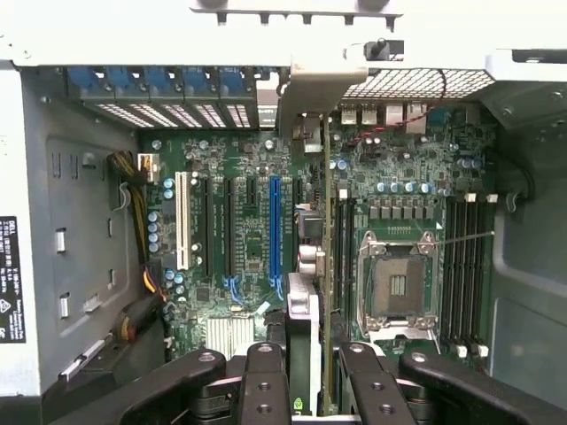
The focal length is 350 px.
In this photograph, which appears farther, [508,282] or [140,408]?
[508,282]

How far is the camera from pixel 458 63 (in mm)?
167

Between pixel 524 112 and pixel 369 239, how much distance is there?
0.153 m

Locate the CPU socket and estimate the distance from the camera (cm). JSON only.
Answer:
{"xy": [397, 284], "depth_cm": 32.7}

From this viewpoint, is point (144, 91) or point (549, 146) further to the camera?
point (549, 146)

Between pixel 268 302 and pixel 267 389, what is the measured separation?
24.2 centimetres

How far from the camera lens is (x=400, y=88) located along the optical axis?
251mm

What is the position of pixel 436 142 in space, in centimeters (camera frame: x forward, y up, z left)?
(31.8, 6.8, -14.1)

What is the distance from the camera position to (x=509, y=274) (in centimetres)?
31.0

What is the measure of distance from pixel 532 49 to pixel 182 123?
0.235 m

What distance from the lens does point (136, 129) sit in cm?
30.4

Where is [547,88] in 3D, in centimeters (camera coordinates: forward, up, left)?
(20.9, 7.8, -16.1)

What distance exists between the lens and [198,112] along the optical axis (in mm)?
243

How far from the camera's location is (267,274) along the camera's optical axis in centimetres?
32.1

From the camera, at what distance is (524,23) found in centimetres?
33.4

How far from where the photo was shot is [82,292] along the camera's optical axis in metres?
0.219

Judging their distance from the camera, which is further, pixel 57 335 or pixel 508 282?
pixel 508 282

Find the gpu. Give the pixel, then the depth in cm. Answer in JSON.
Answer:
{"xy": [300, 333], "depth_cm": 12.3}

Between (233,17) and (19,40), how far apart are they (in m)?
0.207
